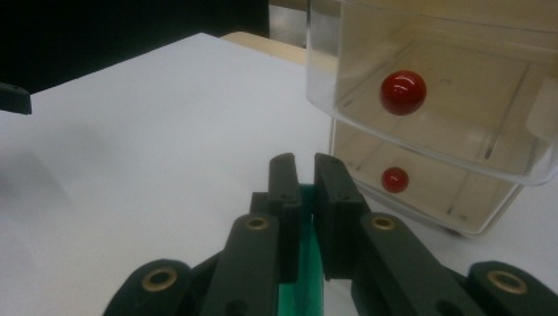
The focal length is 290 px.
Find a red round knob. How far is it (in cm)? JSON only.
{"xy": [403, 92], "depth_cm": 10.8}
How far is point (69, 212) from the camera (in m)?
0.256
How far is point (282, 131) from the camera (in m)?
0.330
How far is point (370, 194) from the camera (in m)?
0.255
